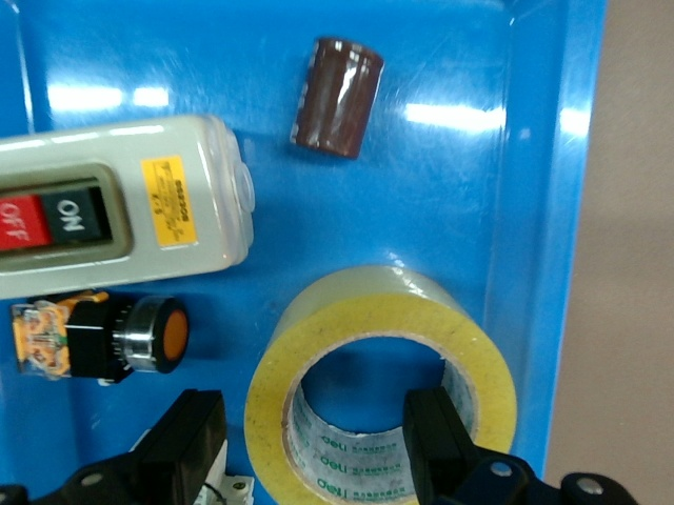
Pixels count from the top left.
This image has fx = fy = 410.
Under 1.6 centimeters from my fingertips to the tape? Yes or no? No
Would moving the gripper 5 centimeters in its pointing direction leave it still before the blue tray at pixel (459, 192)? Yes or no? No
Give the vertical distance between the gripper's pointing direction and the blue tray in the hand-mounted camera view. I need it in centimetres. Up 9.0 centimeters
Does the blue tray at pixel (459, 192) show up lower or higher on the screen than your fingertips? Higher
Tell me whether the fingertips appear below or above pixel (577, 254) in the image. Below
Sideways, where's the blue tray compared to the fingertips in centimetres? Right 6.6 centimeters
